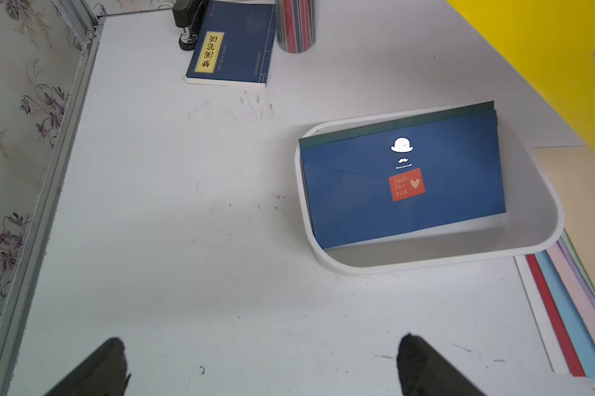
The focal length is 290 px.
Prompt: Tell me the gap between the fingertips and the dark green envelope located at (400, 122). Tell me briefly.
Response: The separation between the fingertips and the dark green envelope located at (400, 122) measures 27.2 cm.

